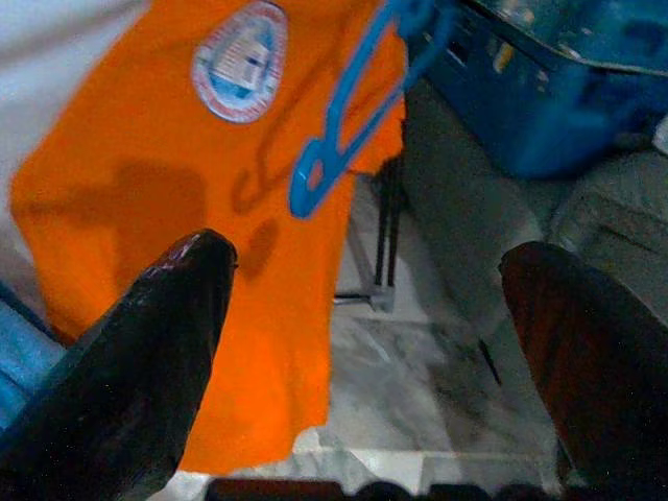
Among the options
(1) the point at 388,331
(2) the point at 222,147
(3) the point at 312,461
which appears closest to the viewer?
(2) the point at 222,147

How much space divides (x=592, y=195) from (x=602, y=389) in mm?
581

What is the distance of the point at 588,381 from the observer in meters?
0.073

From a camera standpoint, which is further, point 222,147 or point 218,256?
point 222,147

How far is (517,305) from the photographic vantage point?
0.098 meters

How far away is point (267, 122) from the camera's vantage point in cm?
32.3

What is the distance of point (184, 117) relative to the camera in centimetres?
27.2

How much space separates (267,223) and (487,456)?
69.0 centimetres

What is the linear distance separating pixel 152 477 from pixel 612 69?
67.2cm

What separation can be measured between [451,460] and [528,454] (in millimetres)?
151

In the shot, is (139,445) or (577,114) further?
(577,114)

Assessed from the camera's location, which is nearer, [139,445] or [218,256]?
[139,445]

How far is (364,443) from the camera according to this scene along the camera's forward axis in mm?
794

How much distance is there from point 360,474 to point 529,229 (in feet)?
1.694

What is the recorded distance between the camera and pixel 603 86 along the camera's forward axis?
0.567 meters

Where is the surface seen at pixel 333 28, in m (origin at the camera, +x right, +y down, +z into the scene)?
(-0.004, -0.174, 0.336)

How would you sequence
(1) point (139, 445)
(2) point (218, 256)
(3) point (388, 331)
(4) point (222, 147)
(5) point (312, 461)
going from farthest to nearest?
(3) point (388, 331)
(5) point (312, 461)
(4) point (222, 147)
(2) point (218, 256)
(1) point (139, 445)

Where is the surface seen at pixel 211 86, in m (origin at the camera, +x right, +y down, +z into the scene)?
(-0.083, -0.104, 0.275)

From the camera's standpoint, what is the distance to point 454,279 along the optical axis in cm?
92.7

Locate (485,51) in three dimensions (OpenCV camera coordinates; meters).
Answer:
(0.246, -0.324, 0.703)

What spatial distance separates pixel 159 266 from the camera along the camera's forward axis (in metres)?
0.080

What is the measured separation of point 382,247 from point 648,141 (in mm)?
512

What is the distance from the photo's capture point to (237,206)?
0.333 metres
